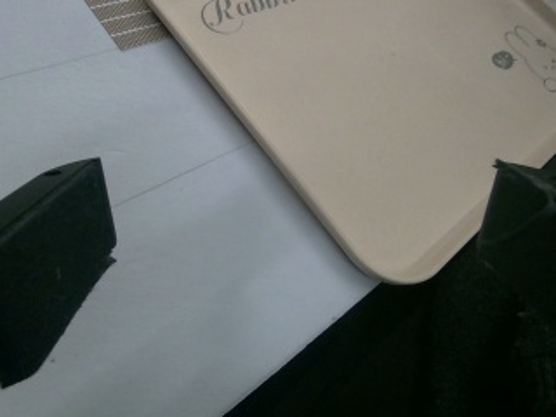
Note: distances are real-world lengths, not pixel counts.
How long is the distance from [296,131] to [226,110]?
0.044 meters

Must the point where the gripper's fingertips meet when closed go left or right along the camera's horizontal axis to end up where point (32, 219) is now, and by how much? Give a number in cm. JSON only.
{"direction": "left", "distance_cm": 4.5}

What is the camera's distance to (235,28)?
0.254 metres

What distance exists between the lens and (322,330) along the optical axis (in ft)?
0.603

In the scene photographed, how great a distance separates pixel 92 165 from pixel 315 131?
6.79 inches

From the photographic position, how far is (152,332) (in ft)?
0.525

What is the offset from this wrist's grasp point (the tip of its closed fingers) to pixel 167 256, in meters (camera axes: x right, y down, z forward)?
(-0.055, 0.027, 0.069)

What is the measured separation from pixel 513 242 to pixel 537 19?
1.418ft

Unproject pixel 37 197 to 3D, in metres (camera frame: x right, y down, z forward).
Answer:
(-0.044, -0.002, 0.068)

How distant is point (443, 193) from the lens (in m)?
0.246

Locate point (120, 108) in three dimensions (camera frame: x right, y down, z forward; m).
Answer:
(-0.086, -0.055, 0.205)

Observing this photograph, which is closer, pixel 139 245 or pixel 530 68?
pixel 139 245

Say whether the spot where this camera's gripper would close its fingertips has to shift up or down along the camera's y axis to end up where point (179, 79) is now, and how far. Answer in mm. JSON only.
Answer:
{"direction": "up", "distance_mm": 74}

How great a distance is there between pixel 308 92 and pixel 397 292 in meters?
0.139

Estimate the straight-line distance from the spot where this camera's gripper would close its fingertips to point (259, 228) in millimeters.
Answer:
92

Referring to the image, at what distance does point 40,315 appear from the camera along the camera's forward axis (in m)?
0.067

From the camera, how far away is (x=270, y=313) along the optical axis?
0.180 metres

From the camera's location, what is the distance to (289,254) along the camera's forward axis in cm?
19.7

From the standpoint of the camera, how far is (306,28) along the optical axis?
276mm

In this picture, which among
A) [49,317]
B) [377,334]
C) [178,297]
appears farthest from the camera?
[377,334]

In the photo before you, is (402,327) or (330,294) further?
(402,327)

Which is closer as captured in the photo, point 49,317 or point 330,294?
point 49,317

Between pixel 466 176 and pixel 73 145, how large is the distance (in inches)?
9.56

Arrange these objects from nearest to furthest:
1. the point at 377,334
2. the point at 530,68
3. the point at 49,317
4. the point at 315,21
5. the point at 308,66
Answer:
the point at 49,317 → the point at 377,334 → the point at 308,66 → the point at 315,21 → the point at 530,68

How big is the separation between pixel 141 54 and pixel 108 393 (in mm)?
185

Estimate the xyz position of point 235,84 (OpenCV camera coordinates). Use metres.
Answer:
(-0.026, -0.077, 0.233)

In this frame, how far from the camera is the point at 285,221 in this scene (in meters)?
0.205
